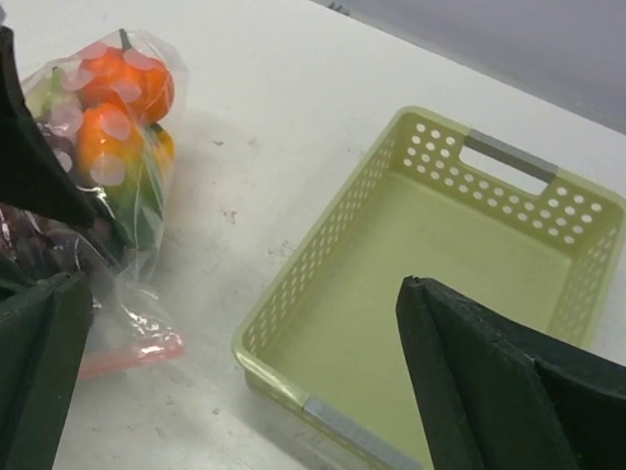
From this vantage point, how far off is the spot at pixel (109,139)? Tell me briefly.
The camera is 38.6 centimetres from the spot at pixel (109,139).
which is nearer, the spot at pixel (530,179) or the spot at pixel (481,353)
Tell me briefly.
The spot at pixel (481,353) sits closer.
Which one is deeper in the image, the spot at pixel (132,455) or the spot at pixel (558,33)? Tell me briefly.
The spot at pixel (558,33) is the more distant one.
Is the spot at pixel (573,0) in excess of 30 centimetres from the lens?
yes
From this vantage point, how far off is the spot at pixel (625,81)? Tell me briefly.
The depth is 65.2 centimetres.
